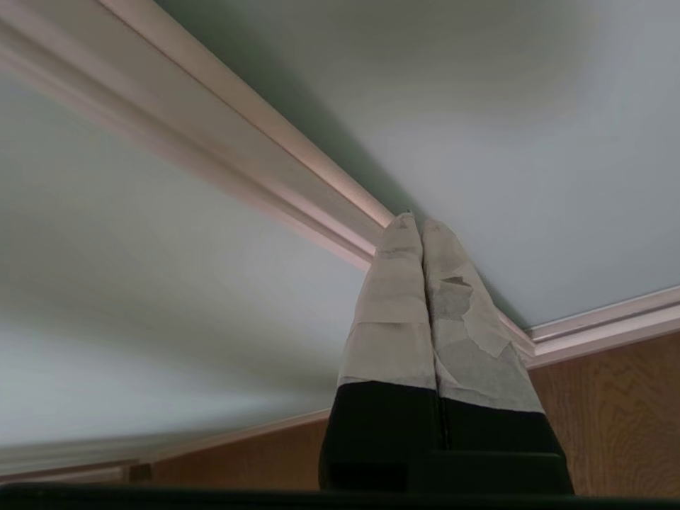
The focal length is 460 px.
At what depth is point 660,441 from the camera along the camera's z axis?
67.0 centimetres

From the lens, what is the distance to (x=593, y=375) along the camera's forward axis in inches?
29.00

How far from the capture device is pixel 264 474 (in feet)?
3.056

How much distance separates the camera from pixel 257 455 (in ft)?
3.135

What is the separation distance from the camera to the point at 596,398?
727 mm

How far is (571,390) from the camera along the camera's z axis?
2.447 ft

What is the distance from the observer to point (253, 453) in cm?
95.9

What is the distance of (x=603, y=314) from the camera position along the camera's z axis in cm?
67.9
